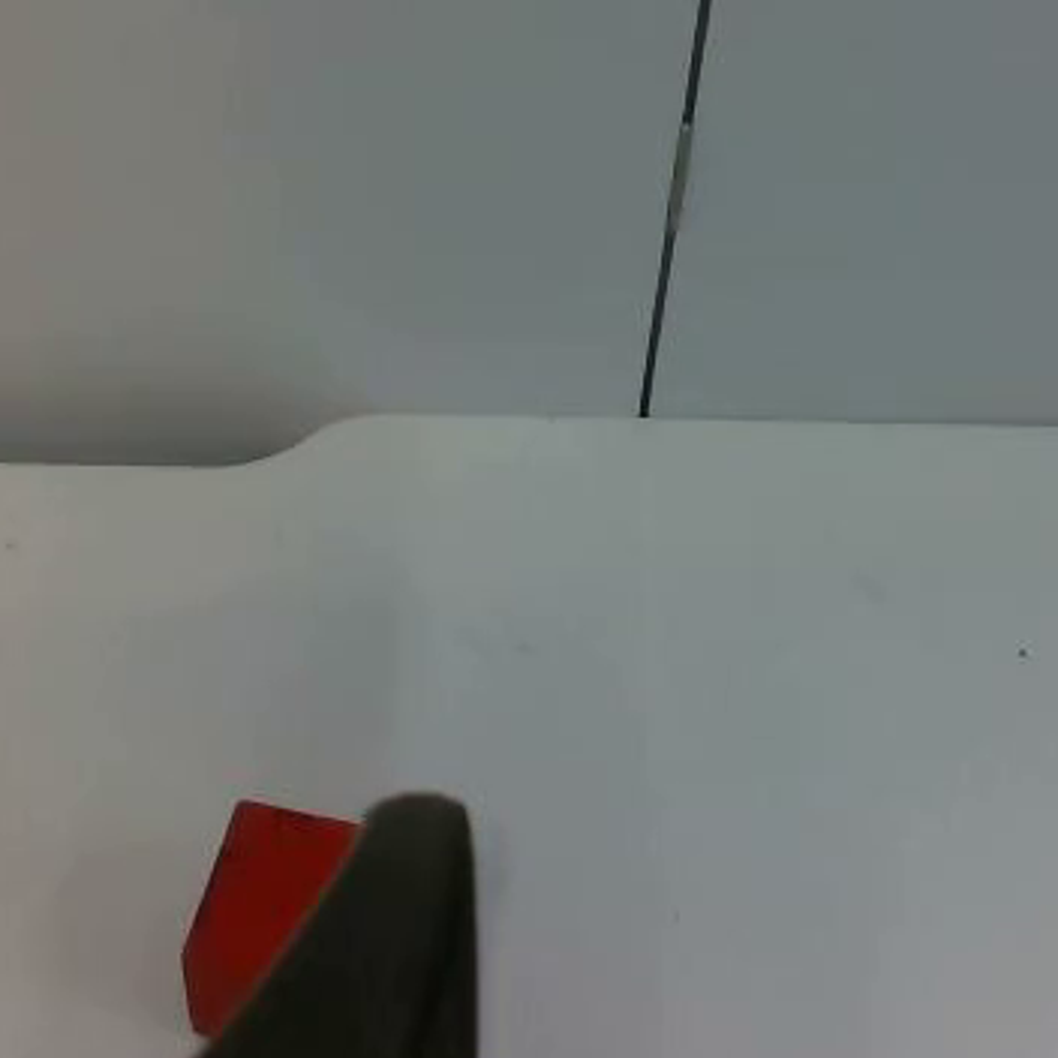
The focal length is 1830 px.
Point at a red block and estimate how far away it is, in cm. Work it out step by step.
Location: (281, 855)
Edges: (189, 1014), (302, 812)
Apparent span = √((302 - 189)² + (1014 - 812)²) = 231 px
Real span ≈ 6.4 cm
Depth = focal length × real span / apparent span = 1830 × 6.4 / 231 = 50.7 cm
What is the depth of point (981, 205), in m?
0.658
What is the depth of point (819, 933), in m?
0.573
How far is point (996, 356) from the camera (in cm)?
71.7
